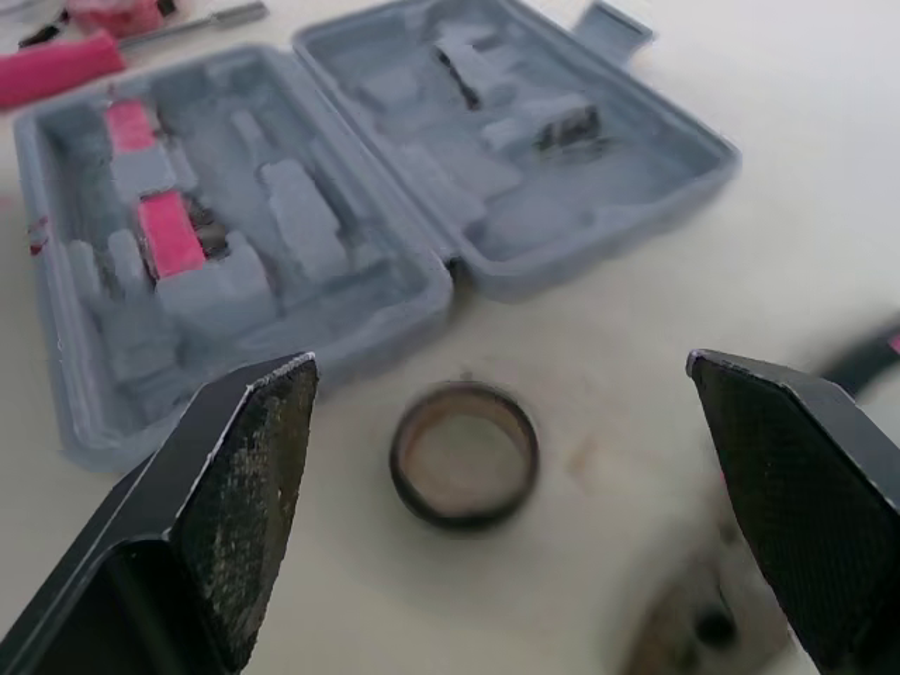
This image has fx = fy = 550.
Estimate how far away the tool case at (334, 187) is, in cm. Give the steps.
Physical size ≈ 25.3 cm
Edges: (41, 304), (625, 71)
Size in pixels = √((625 − 41)² + (304 − 71)²) = 629 px
Distance from the camera = focal length × physical size / size in pixels = 550 × 25.3 / 629 = 22.1 cm
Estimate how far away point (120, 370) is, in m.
0.169
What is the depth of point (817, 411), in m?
0.069
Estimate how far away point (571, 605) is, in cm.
13.5
